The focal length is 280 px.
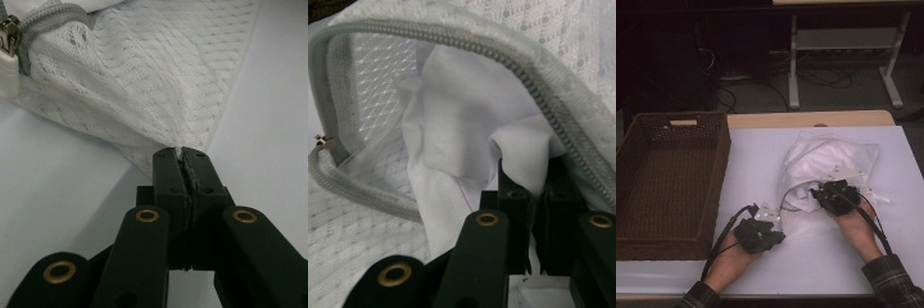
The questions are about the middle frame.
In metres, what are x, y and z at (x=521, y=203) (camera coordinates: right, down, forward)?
(0.016, 0.014, 0.075)

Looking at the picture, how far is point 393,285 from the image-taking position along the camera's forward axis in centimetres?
5.5

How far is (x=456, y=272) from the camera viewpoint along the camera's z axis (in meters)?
0.054

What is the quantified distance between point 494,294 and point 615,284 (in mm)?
22

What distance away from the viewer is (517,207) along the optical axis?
2.95 inches

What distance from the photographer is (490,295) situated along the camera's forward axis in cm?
4.7

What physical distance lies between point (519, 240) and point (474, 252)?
0.022 m

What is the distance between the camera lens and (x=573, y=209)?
70 mm

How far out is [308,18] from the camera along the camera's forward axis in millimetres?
253

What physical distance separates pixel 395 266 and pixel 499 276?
2.2 cm

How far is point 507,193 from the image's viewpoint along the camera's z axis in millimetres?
78

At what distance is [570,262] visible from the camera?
2.86 inches

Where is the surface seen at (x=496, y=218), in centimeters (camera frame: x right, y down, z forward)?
(0.9, 1.6, 7.0)

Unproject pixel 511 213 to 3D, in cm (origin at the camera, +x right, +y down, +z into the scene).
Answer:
(1.4, 1.6, 7.6)

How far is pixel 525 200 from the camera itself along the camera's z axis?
0.246ft
